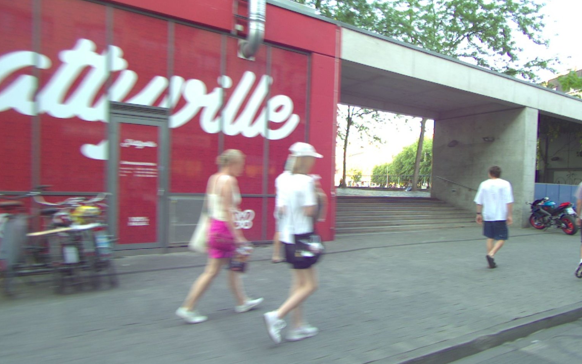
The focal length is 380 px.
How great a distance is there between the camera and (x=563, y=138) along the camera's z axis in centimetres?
2051

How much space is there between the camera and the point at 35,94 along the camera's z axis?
6089mm

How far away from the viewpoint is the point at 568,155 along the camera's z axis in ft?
65.7

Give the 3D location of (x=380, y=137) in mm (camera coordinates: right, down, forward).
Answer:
(7830, -3730, 32995)

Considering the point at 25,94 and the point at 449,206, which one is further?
the point at 449,206

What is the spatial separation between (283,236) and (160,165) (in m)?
4.54

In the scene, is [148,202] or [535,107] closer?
[148,202]

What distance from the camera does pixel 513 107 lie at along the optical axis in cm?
1372

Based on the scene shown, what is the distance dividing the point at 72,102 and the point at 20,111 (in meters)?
0.73

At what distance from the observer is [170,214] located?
283 inches

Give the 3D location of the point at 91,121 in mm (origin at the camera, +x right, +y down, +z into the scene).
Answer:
(-3396, -985, 6504)

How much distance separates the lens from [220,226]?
369 cm

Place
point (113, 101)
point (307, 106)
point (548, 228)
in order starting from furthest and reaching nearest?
point (548, 228) → point (307, 106) → point (113, 101)

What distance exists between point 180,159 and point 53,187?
210 cm

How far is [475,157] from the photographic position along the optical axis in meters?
14.9

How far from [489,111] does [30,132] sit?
573 inches

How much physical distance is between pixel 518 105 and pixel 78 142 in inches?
546

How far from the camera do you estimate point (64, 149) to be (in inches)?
248

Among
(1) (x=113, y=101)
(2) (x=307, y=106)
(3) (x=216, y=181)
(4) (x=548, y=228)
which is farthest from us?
(4) (x=548, y=228)

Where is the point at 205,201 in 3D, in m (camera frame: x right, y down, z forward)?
(-0.85, 0.19, 3.78)

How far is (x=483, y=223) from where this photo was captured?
670cm

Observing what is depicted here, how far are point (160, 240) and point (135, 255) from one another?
50 centimetres
